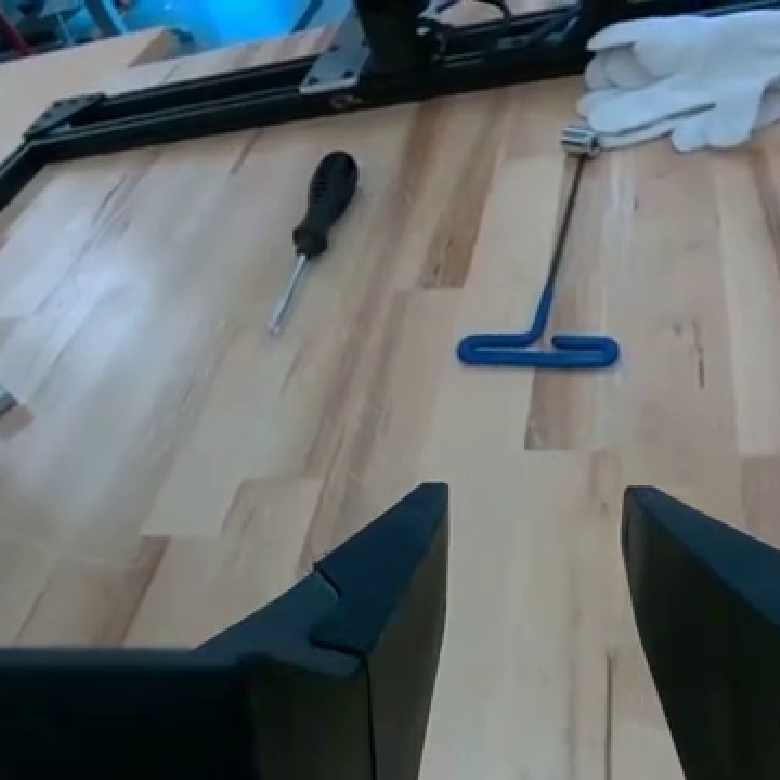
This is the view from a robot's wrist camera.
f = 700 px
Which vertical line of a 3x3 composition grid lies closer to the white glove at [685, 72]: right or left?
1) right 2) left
1)
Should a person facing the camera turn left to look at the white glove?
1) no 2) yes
2)
